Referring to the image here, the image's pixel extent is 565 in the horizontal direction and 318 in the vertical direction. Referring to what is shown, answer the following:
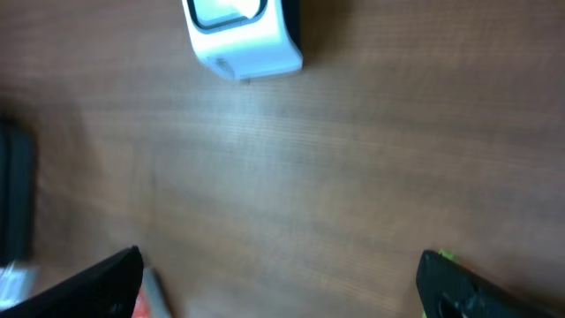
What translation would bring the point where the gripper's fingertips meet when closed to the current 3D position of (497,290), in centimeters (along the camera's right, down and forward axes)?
(5.1, -0.4, -2.9)

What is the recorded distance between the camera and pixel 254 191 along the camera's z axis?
292 mm

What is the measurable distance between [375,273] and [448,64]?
177 mm

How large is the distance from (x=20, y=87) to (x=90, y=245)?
0.32 meters

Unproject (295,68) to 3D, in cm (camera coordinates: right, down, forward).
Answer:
(1.4, -8.3, 26.6)

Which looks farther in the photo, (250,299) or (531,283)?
(250,299)

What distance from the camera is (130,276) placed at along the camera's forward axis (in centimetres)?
8.7

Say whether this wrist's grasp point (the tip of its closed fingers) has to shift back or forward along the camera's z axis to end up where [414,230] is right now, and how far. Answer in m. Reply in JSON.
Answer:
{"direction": "forward", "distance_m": 0.133}

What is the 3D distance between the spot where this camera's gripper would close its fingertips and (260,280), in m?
0.22

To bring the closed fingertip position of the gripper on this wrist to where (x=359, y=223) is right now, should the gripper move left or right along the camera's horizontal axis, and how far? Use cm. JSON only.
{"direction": "right", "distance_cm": 6.9}

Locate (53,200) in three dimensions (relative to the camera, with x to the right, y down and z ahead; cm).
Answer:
(-36.5, 6.8, 45.7)

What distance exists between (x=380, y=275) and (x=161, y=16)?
37.1 centimetres

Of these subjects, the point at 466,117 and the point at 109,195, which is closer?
the point at 466,117

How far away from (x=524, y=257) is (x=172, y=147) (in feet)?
1.12

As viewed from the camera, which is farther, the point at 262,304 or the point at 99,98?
the point at 99,98

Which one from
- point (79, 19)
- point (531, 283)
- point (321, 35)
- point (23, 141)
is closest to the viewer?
point (531, 283)

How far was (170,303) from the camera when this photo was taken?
347 mm

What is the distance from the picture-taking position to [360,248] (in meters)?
0.25

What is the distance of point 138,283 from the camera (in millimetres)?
92

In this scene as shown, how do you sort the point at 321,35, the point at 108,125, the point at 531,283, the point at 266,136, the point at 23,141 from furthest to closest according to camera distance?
1. the point at 23,141
2. the point at 108,125
3. the point at 266,136
4. the point at 321,35
5. the point at 531,283

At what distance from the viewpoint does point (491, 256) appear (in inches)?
8.11

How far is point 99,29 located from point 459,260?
19.82 inches

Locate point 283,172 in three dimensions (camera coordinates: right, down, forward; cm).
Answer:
(0.4, 1.4, 27.8)

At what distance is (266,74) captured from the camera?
0.916 feet

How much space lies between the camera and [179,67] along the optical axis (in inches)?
13.17

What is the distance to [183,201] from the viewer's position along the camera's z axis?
33.5cm

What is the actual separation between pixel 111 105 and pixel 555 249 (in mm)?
480
